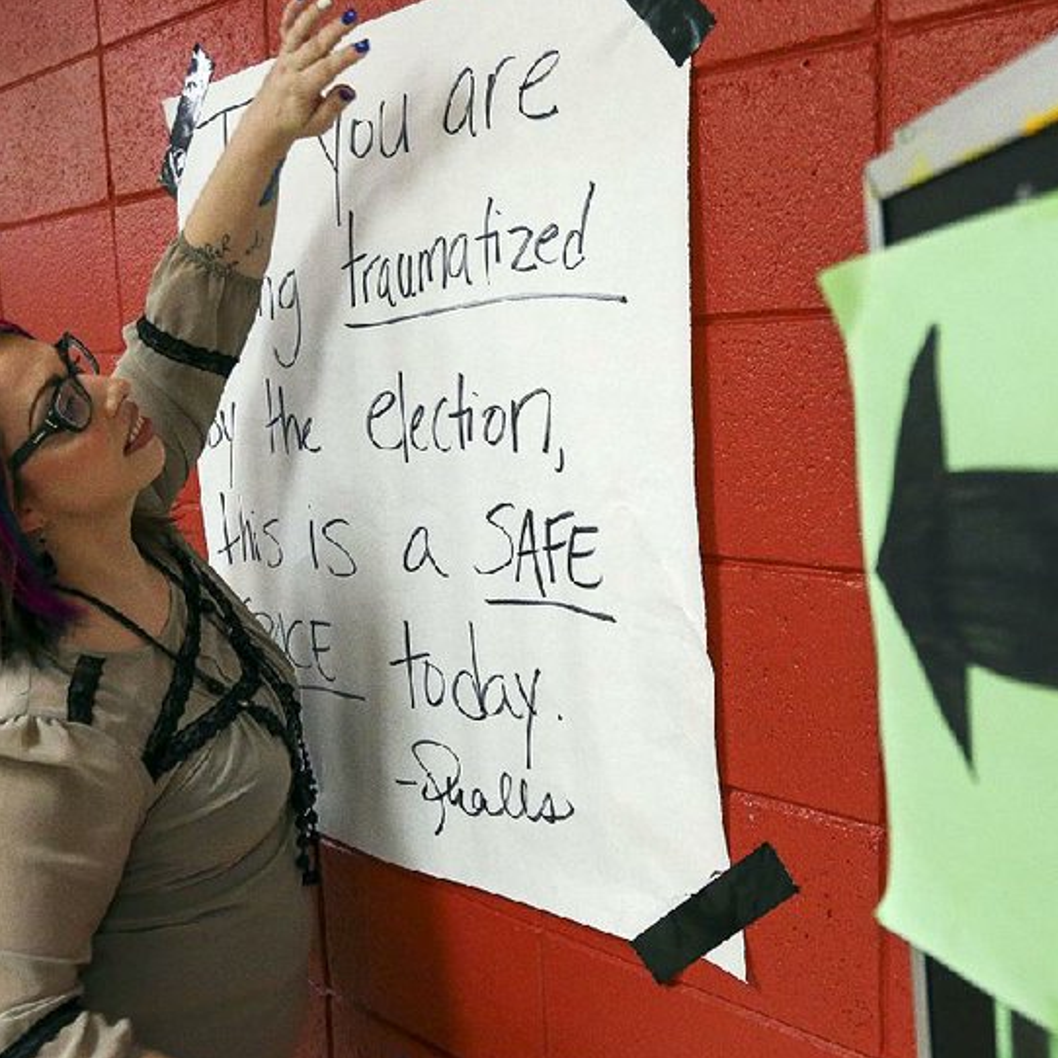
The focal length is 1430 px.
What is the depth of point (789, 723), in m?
1.077
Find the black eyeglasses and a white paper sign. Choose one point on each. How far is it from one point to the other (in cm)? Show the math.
Black eyeglasses: at (63, 399), depth ~ 116.5 cm
White paper sign: at (485, 455), depth ~ 120.6 cm
Offset across the image ~ 34.8 cm
Depth offset = 120.6 - 116.5 = 4.1 cm
Total distance = sqrt(offset across the image**2 + depth offset**2) = sqrt(34.8**2 + 4.1**2) = 35.0 cm
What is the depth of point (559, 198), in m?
1.121
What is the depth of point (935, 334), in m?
0.648
